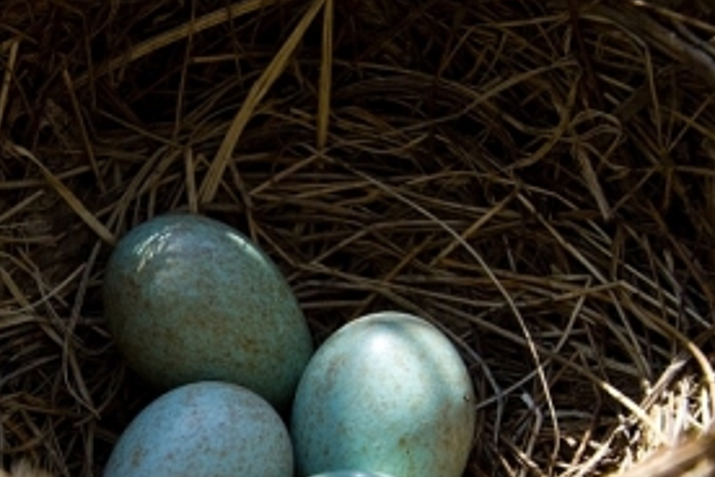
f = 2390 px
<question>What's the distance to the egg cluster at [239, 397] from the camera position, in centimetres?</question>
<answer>30.2 cm</answer>
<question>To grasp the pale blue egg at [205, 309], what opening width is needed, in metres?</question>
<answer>0.023 m</answer>
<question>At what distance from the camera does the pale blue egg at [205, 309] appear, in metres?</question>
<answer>0.312 m</answer>
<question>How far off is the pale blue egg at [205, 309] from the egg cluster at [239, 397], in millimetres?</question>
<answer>16 mm</answer>
